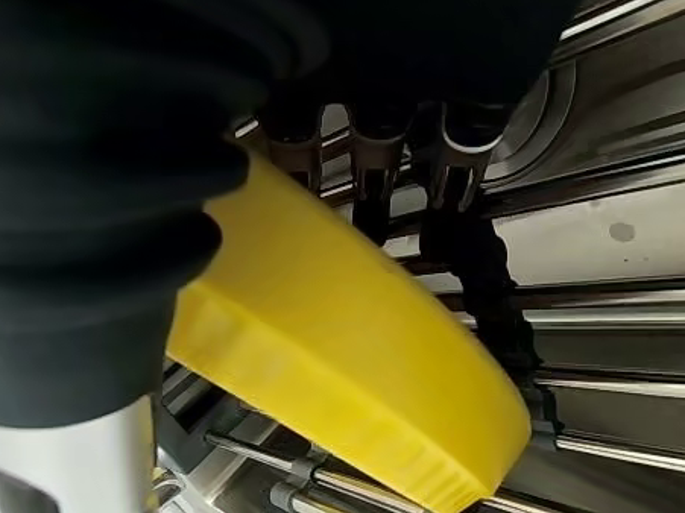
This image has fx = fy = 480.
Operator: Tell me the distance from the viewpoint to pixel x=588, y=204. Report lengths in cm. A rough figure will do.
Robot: about 16 centimeters
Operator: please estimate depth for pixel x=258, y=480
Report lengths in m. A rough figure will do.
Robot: about 0.30 meters
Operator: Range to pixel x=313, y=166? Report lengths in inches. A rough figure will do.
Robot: about 5 inches
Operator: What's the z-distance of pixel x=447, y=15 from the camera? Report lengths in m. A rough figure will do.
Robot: about 0.07 meters
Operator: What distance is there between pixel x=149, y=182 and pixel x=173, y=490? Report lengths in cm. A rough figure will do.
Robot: about 30 centimeters
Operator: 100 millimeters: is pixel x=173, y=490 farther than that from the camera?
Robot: yes
